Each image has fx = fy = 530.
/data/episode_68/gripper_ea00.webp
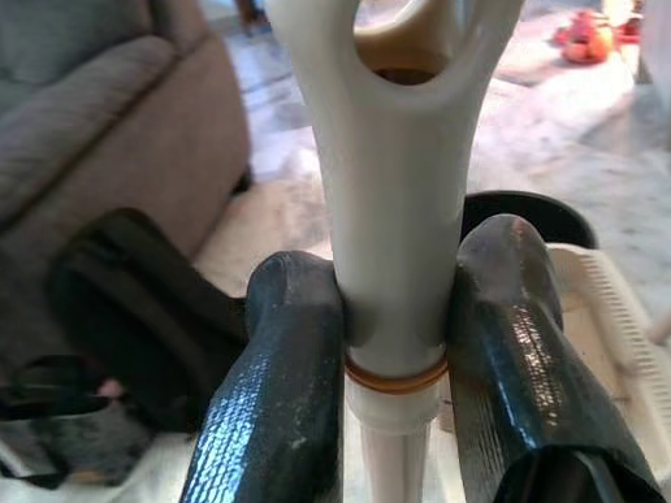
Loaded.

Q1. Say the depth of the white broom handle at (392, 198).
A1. 7.2 centimeters

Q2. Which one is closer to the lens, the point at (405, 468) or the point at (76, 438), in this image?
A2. The point at (405, 468)

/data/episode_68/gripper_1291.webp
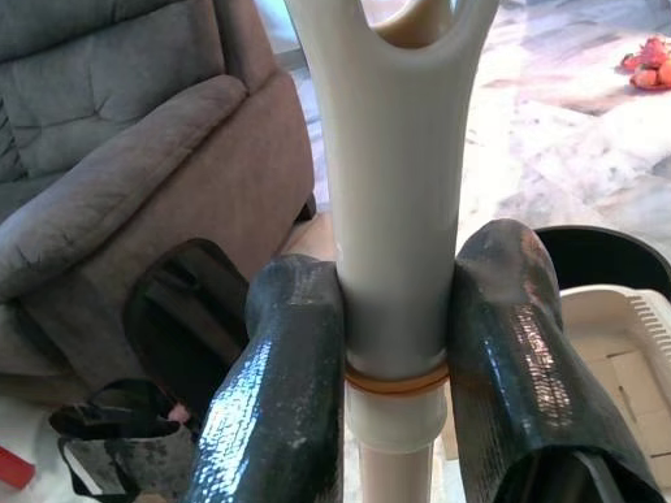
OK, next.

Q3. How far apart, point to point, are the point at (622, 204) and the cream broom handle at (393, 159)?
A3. 131.3 centimeters

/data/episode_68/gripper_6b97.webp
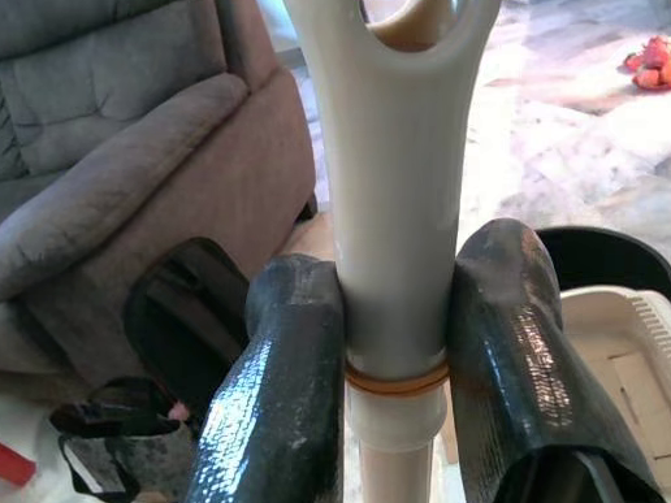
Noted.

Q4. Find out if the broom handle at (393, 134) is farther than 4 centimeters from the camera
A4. Yes

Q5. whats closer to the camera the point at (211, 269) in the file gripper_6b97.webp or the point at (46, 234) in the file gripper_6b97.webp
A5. The point at (46, 234) in the file gripper_6b97.webp

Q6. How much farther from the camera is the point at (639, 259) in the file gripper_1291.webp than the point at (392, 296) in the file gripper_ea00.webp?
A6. 64.8 centimeters

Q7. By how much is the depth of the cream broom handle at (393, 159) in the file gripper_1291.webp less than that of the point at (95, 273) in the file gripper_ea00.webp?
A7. 80.8 centimeters

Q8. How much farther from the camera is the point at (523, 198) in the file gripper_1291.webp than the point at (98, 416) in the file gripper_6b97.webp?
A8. 33.9 centimeters

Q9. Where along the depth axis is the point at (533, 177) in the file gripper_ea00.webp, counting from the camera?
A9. 125.5 centimeters

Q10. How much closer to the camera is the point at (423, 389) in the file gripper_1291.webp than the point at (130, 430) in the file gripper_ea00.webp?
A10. 82.5 centimeters

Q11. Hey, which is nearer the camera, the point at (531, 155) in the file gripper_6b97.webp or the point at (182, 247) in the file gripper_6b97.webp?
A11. The point at (182, 247) in the file gripper_6b97.webp

